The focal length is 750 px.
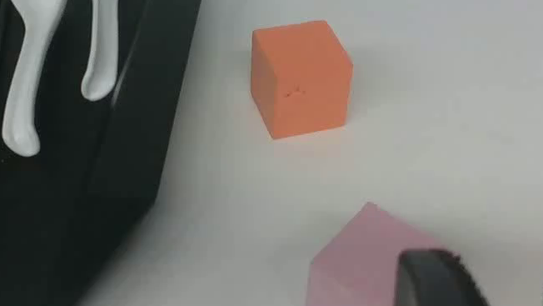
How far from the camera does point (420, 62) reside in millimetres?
357

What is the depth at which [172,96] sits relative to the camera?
0.30 m

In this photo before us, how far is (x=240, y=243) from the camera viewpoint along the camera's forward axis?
0.927 feet

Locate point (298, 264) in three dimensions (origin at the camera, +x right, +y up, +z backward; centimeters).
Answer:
(0.9, -4.0, -27.8)

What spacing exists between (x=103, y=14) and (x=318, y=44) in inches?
4.00

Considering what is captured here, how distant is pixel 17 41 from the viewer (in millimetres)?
336

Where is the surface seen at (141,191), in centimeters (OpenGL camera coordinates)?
(-4.7, -1.4, -27.0)

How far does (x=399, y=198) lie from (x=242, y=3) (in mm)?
140

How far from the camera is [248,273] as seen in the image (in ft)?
0.90

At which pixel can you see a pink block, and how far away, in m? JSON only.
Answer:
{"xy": [355, 285], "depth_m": 0.239}

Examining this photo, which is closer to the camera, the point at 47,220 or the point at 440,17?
the point at 47,220

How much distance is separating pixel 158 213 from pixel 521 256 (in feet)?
0.44

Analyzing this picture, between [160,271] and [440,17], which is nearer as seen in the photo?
[160,271]

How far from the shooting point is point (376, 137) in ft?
1.06

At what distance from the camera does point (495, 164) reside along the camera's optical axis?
316 mm

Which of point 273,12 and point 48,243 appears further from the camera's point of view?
point 273,12

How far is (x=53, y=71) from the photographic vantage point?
1.072 ft

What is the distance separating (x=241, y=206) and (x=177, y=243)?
30mm
